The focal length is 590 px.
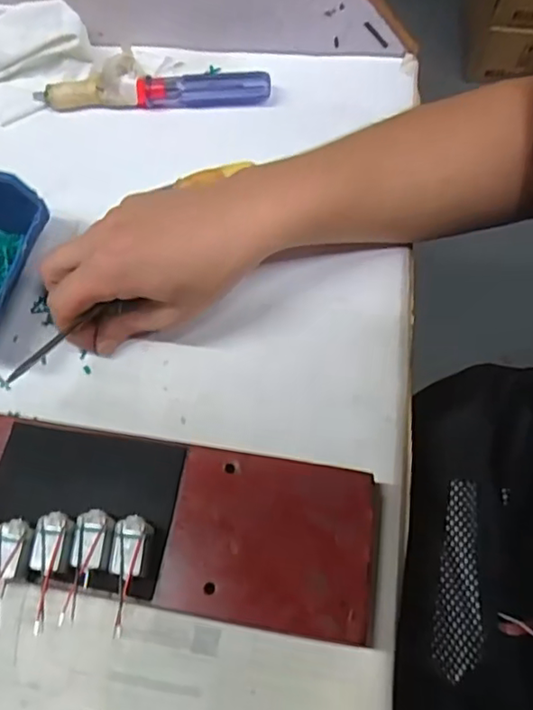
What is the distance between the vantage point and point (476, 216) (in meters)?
0.39

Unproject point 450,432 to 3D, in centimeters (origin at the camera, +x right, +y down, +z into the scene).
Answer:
(12.1, 5.2, 41.1)

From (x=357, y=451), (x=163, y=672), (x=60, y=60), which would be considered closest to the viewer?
(x=163, y=672)

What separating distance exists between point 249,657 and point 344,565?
0.07 metres

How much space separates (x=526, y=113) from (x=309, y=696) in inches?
13.93

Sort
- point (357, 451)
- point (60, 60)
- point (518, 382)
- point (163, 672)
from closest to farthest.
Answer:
point (163, 672), point (357, 451), point (518, 382), point (60, 60)

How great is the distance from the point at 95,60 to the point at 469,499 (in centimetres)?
42.1

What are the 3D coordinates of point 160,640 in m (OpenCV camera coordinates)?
(-0.055, 0.147, 0.303)

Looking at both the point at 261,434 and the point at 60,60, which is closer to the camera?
the point at 261,434

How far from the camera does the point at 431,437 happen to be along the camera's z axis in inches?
16.38

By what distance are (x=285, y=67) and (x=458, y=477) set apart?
33.0 cm

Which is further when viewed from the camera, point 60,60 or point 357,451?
point 60,60

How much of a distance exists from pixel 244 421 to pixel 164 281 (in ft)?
0.32

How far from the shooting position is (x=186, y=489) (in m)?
0.31

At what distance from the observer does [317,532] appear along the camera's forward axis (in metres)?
0.31

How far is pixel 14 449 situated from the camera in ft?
1.04

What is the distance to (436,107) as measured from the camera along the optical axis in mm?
390

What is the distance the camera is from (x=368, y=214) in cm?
35.6

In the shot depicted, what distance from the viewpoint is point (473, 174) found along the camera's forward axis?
0.37 m

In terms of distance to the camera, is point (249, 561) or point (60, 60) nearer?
point (249, 561)

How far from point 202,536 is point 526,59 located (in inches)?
64.03

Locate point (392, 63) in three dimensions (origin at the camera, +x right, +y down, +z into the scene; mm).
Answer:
(97, -227, 474)

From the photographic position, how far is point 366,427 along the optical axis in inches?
13.89
